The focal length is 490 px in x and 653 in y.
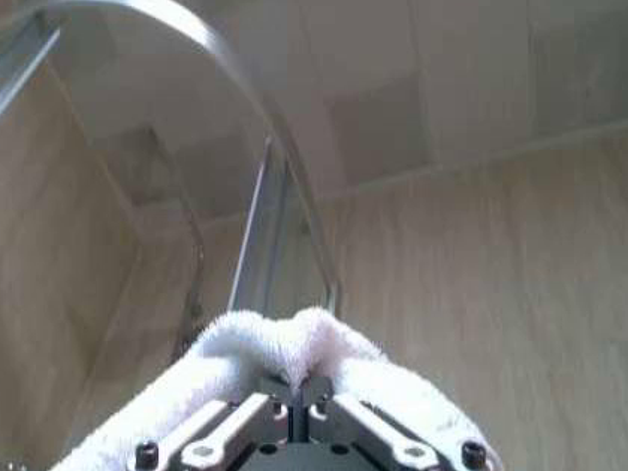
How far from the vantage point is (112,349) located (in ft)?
4.62

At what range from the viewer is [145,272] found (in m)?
1.55

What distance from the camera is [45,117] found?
132.5cm

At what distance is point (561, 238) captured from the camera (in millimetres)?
1212

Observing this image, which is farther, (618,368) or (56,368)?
(56,368)

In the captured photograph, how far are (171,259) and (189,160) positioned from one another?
25.9cm

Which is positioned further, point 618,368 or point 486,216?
point 486,216

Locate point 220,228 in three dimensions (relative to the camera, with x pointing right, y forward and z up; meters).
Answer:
(-0.307, 1.572, 0.019)

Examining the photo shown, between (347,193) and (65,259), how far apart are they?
850mm

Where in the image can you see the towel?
(278, 347)

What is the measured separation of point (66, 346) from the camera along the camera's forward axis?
1344 millimetres

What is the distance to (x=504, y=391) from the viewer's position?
1.04m

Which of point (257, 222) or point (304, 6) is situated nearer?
point (257, 222)

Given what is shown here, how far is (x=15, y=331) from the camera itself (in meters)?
1.19

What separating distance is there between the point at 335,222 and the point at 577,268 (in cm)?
61.9

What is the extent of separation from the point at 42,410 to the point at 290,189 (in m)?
0.82

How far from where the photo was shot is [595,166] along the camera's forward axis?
4.257 ft

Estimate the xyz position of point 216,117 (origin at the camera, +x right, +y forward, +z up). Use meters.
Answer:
(-0.285, 1.388, 0.257)
